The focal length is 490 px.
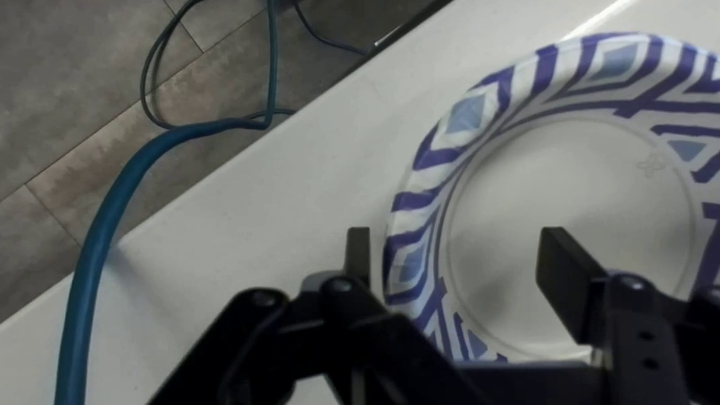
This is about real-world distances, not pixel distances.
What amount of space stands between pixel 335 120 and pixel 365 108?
0.012 meters

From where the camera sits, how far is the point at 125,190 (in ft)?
0.658

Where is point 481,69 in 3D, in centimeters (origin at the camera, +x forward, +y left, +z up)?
(17.9, -4.5, 4.9)

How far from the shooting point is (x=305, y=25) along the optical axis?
3.214ft

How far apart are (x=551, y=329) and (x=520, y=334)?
0.043 ft

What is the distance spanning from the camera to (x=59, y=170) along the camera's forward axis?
1.018m

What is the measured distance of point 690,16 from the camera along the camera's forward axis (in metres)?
0.178

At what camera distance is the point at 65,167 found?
40.07 inches

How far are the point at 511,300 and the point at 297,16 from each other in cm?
90.0

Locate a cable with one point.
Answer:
(115,202)

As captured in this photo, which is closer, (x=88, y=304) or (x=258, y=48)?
(x=88, y=304)

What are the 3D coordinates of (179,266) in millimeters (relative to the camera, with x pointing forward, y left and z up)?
(189, 69, -25)

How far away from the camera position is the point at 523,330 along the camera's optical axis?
0.202m

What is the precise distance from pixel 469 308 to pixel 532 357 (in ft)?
0.117

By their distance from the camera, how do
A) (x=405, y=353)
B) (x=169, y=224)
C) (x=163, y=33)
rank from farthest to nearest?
(x=163, y=33) → (x=169, y=224) → (x=405, y=353)

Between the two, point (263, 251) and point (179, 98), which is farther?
point (179, 98)

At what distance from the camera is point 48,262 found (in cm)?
105.3

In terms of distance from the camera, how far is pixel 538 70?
0.143 meters
